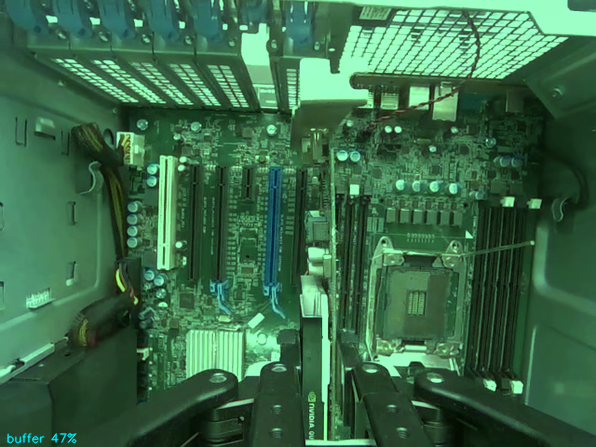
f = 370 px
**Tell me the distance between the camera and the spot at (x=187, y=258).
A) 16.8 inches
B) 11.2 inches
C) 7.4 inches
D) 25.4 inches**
B

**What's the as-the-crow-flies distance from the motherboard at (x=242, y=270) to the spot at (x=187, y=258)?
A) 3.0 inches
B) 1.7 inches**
B

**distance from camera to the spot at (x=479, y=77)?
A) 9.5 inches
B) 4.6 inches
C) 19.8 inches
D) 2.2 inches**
A

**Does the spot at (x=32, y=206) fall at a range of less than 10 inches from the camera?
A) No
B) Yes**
B

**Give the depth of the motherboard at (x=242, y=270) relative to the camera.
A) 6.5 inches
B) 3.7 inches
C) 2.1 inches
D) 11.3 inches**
D

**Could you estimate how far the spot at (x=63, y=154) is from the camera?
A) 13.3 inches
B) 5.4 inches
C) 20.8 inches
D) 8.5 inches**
D

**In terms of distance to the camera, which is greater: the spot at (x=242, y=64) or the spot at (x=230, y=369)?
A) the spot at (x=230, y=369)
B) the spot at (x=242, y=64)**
A

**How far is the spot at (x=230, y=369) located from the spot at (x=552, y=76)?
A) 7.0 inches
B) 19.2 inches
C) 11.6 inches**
C

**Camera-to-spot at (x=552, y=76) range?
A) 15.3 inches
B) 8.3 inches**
B

